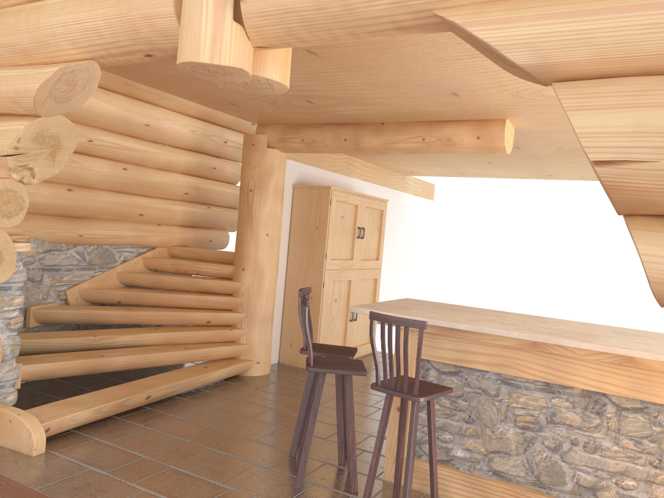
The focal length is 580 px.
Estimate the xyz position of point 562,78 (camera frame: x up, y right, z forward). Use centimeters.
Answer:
(68, 92, 229)

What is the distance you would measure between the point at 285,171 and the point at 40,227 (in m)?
2.98

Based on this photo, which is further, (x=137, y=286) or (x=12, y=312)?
(x=137, y=286)

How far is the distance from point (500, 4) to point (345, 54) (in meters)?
1.79

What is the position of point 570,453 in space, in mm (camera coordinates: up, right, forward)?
(-1315, 1532, 3696)

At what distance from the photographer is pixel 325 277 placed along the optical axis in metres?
7.46

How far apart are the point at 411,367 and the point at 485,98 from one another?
7.73ft

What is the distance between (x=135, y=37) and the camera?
11.0 feet

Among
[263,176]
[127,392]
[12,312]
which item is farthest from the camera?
[263,176]

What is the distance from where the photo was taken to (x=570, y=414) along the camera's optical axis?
3710 millimetres

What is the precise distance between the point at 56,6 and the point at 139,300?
3711mm

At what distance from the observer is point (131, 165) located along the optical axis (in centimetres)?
690

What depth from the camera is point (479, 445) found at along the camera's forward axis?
399 cm

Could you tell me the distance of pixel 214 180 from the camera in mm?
8279

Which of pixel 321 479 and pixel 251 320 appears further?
pixel 251 320

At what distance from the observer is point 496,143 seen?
5.60m

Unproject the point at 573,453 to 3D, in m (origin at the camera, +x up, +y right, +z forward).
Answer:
(-1.31, 1.55, 3.69)

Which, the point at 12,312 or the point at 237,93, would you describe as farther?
the point at 237,93

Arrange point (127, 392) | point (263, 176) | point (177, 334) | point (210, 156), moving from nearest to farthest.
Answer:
1. point (127, 392)
2. point (177, 334)
3. point (263, 176)
4. point (210, 156)

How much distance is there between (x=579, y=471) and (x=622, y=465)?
0.27 metres

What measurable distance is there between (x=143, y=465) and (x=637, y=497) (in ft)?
10.8

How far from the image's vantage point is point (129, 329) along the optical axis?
6.28 m

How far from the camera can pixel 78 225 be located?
632 centimetres
